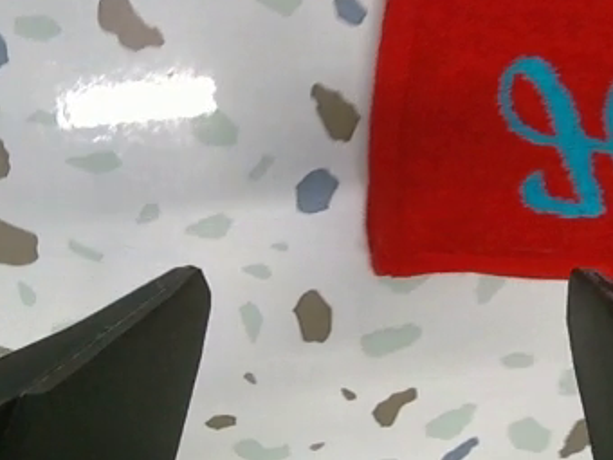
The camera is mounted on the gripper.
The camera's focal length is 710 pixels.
Depth to point (372, 76), please. Give it in centimetres. Digits only. 20.3
Please report the distance between the lens and point (462, 202). Give it in centimetres. Digits only. 21.5
Need depth of point (417, 340) from the camera. Give it in centimetres. Digits only. 24.3
Which has the larger depth value, point (356, 181) or point (550, 424)? point (550, 424)
How far away does point (464, 128) sit from the point where this was shot in centimetres? Digits only. 20.4
What's the camera depth reading for point (350, 211) in centimetres? Digits only. 22.3
